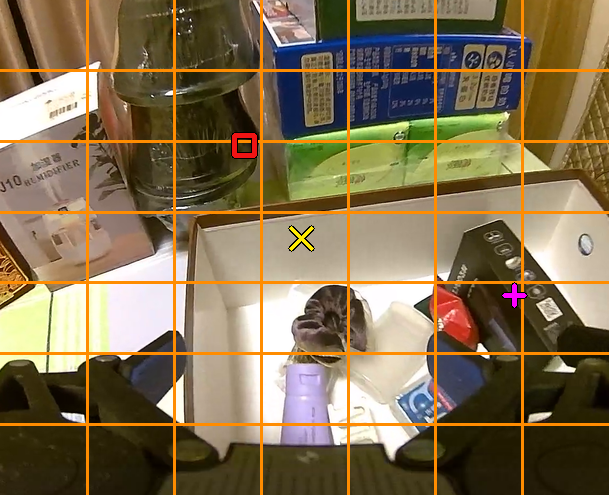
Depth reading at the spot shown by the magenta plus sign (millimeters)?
258 mm
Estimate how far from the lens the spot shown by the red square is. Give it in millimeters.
357 mm
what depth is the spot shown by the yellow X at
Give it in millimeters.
303 mm
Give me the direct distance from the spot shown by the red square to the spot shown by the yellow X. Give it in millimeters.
115 mm
